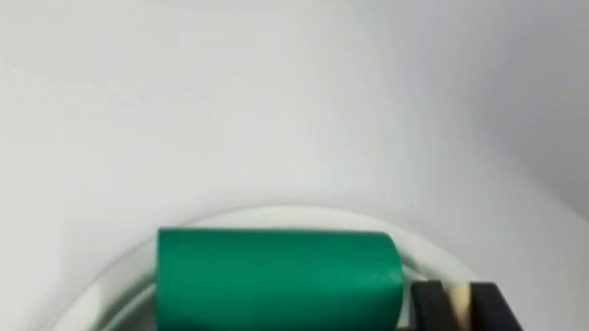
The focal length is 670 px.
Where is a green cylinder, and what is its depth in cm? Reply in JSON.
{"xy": [255, 284], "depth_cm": 16.4}
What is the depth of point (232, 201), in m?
0.212
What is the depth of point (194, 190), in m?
0.211
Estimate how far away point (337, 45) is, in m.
0.239
